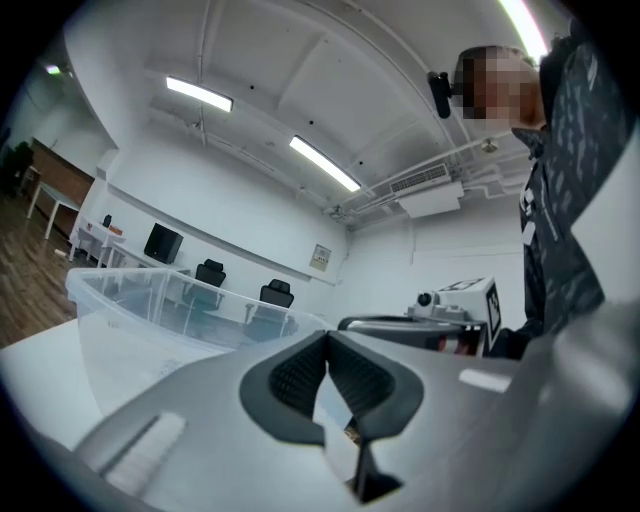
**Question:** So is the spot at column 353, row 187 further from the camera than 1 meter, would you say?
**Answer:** Yep

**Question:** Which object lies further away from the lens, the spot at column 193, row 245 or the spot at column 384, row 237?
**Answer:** The spot at column 384, row 237

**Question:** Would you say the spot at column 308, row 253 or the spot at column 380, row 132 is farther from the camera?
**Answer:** The spot at column 308, row 253

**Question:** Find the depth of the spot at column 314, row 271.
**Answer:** About 3.43 meters

